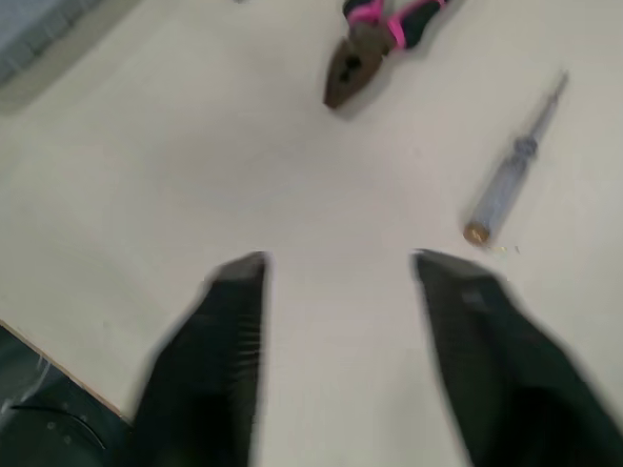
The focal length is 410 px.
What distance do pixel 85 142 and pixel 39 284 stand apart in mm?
77

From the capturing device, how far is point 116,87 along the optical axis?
8.86 inches

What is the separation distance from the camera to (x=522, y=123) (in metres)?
0.235

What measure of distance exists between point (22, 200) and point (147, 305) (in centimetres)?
8.6

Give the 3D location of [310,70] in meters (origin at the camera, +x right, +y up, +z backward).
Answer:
(0.000, 0.094, -0.238)

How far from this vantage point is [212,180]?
215 millimetres

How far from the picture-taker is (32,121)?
0.216m

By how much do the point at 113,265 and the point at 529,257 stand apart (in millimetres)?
210

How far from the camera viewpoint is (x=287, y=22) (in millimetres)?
246

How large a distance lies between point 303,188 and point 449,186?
79 millimetres

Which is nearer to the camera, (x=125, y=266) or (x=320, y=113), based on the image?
(x=125, y=266)

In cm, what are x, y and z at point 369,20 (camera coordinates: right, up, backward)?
(3.3, 12.2, -23.4)

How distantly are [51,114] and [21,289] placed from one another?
0.310 ft

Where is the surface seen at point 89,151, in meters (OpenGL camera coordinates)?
(-0.117, 0.043, -0.214)

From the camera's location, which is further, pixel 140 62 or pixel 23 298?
pixel 140 62

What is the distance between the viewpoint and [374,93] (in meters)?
0.236

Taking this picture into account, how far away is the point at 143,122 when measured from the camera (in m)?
0.221

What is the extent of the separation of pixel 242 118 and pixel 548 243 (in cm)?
17.7

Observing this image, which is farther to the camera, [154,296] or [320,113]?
[320,113]

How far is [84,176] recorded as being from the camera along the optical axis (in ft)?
0.689

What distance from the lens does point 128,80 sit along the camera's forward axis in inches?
8.93
